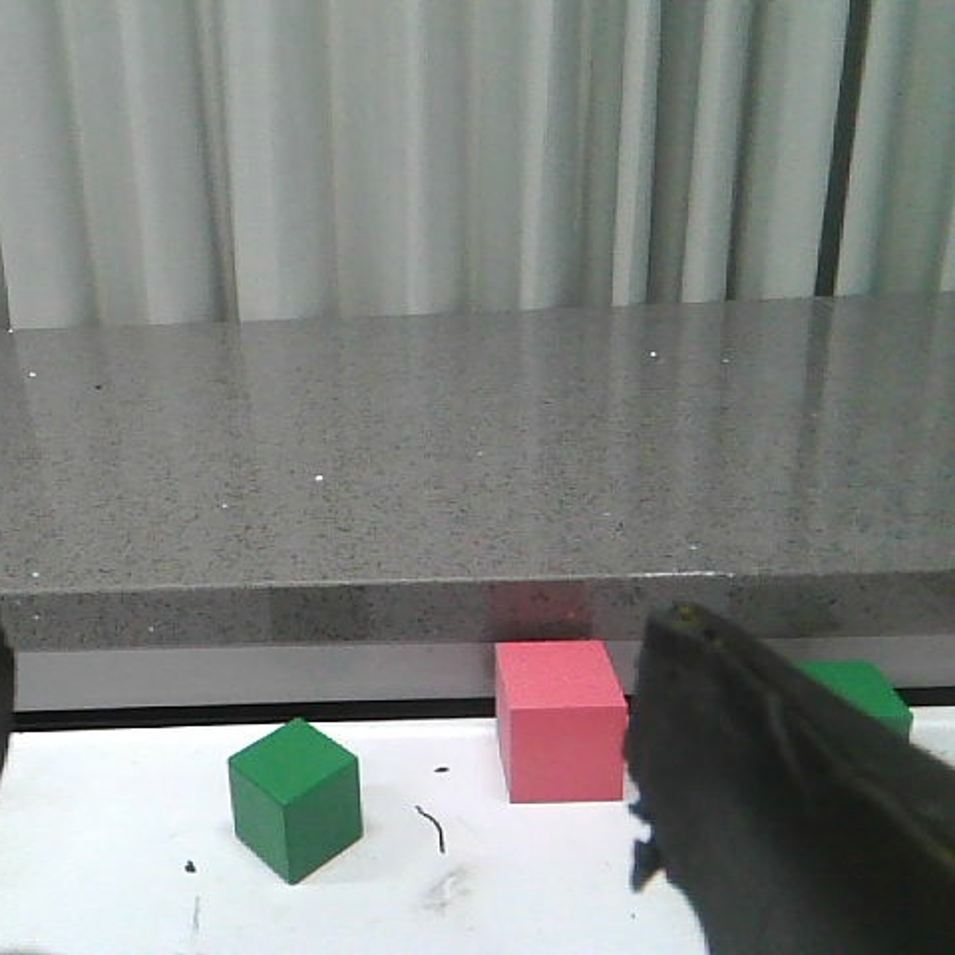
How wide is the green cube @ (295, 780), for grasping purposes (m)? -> 0.073 metres
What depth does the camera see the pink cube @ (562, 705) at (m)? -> 0.501 metres
